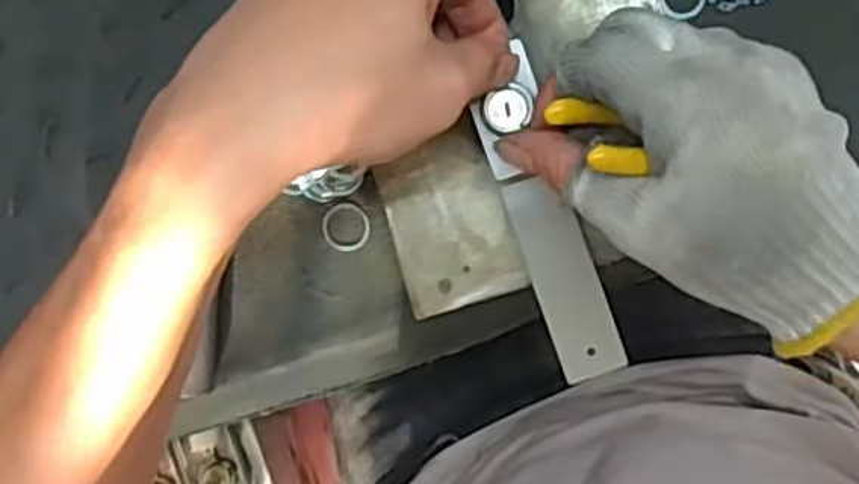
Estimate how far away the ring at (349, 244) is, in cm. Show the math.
Endpoints: (346, 201), (346, 252)
Real span ~ 2.5 cm
Apparent span = 252 - 201 = 51 px
Focal length ~ 890 px
Depth = focal length * real span / apparent span = 890 * 2.5 / 51 = 43.6 cm
